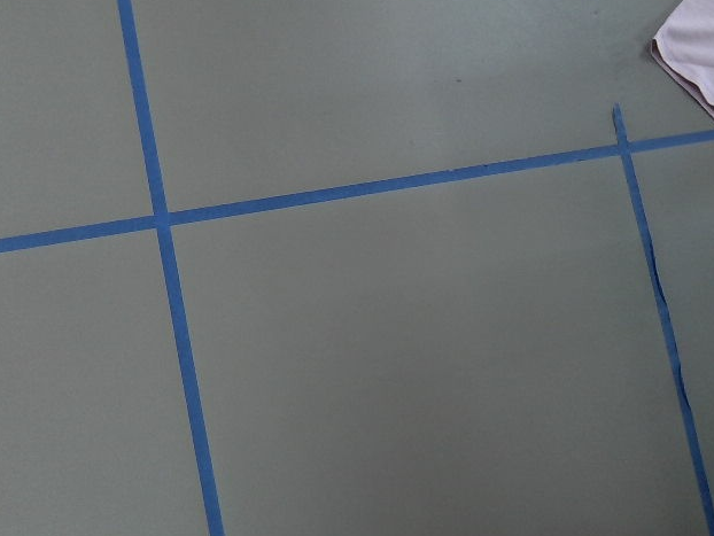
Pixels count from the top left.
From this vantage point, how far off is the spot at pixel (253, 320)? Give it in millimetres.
The depth is 404 mm.

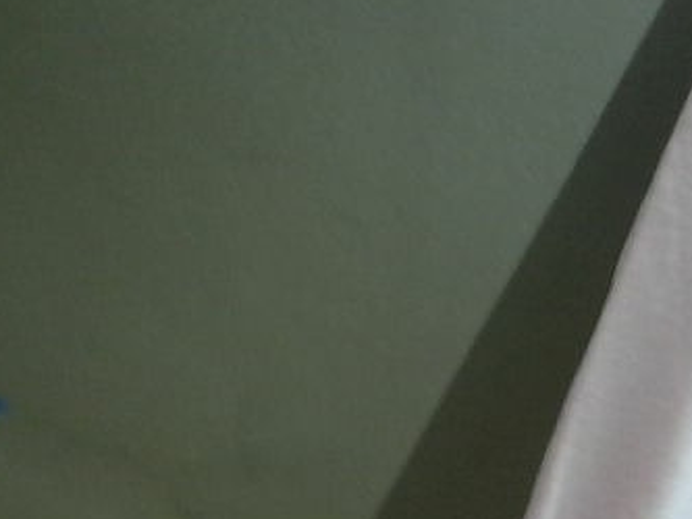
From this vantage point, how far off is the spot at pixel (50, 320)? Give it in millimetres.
The depth is 172 mm.

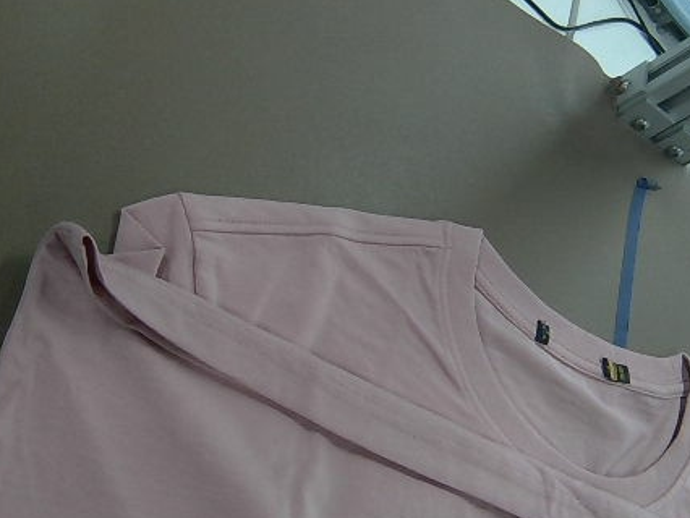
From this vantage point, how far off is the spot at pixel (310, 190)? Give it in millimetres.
The depth is 333 mm.

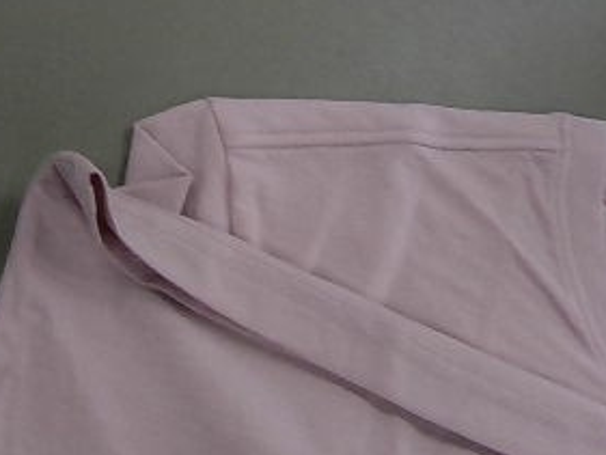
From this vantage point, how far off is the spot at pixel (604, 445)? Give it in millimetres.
The depth is 322 mm.

